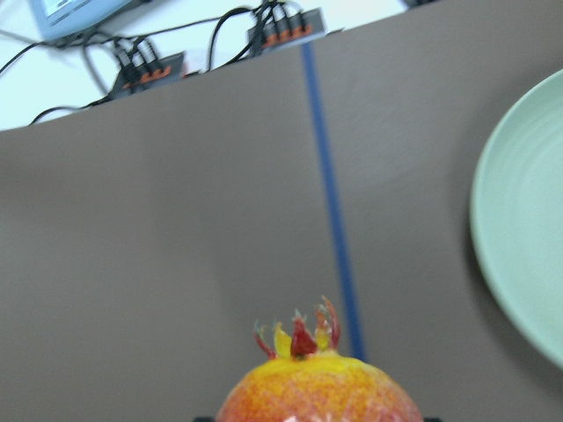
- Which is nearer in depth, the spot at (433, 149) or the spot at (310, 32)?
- the spot at (433, 149)
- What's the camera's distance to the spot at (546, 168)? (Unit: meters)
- 0.296 m
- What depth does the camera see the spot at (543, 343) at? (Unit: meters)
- 0.251 m
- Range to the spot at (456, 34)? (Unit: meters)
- 0.346 m
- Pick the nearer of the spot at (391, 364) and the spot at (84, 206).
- the spot at (391, 364)
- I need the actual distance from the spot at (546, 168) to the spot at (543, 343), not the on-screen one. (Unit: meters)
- 0.126 m
